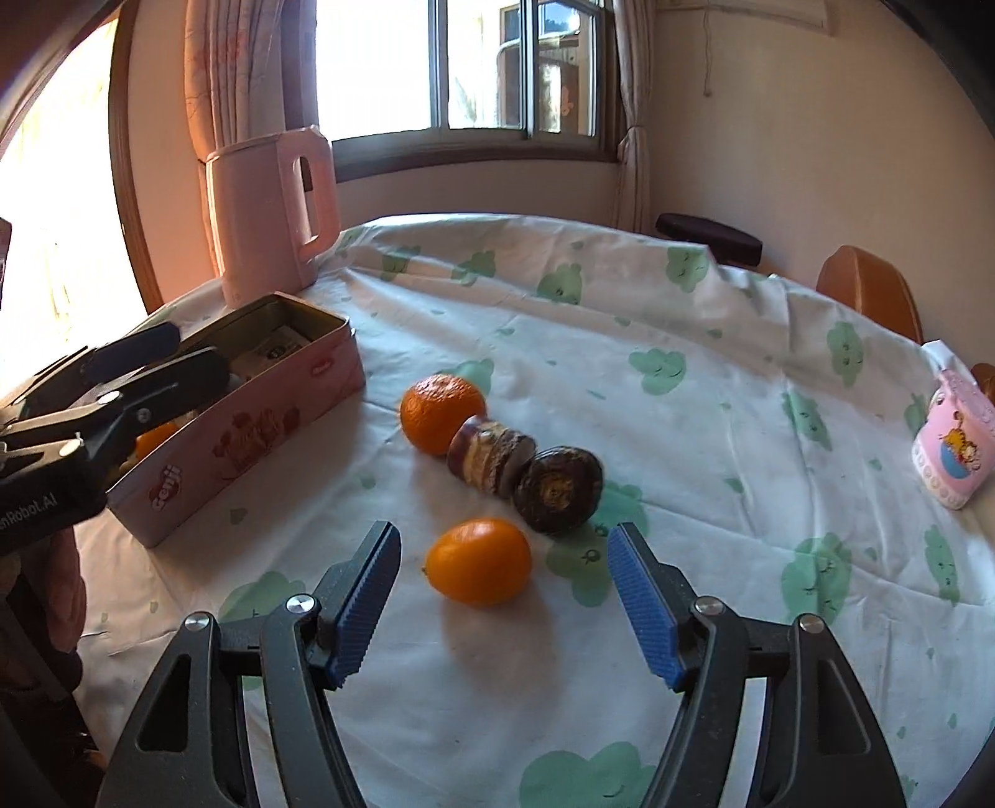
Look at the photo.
If a wiper moved rightward across the whole photo, which would it pass later, the smooth orange fruit at (478, 562) or the pink jug at (267, 248)?
a) the smooth orange fruit
b) the pink jug
a

After a horizontal flip of the picture, which one should I tell a viewer is the leftmost, the pink jug at (267, 248) or the smooth orange fruit at (478, 562)?
a) the pink jug
b) the smooth orange fruit
b

